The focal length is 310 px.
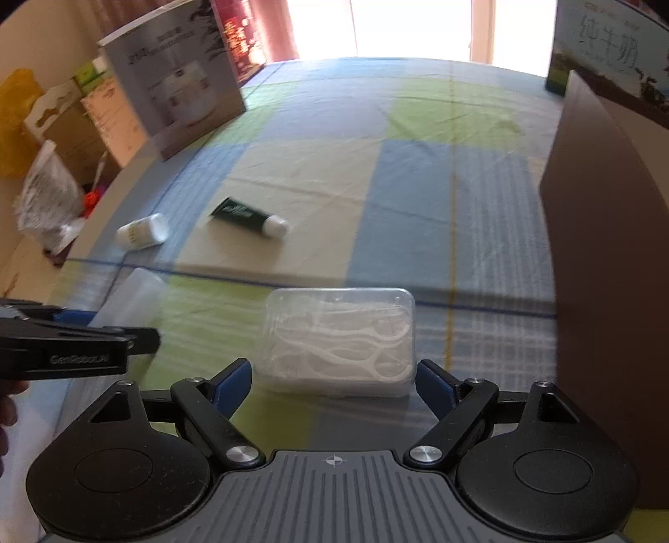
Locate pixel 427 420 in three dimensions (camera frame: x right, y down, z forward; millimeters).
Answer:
(48, 67, 144)

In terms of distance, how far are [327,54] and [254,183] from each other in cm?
129.2

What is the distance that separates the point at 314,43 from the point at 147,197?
1215mm

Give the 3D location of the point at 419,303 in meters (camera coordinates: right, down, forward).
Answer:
(0.050, 0.008, 0.179)

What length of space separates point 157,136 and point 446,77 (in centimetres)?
36.9

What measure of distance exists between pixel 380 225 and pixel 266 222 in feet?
0.257

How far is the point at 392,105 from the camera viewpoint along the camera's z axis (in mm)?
297

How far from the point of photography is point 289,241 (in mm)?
216

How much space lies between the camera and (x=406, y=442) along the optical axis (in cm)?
14.1

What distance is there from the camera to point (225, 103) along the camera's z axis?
312mm

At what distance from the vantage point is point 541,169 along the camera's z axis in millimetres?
221

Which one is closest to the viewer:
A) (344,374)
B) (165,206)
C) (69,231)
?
(344,374)

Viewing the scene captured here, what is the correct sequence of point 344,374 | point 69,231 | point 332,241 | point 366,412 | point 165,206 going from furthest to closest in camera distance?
point 69,231 → point 165,206 → point 332,241 → point 366,412 → point 344,374

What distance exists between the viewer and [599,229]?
0.110 m

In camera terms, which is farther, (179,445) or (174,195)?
(174,195)

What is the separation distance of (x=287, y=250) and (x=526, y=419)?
0.179 meters

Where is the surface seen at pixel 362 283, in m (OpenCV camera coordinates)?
(0.018, -0.003, 0.191)

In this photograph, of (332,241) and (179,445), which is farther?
(332,241)

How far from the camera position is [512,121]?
26.2 centimetres

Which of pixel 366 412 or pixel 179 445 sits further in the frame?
pixel 366 412

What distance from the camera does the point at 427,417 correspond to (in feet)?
0.477

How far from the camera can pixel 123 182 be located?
1.016 ft

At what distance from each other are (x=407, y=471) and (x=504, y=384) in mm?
123
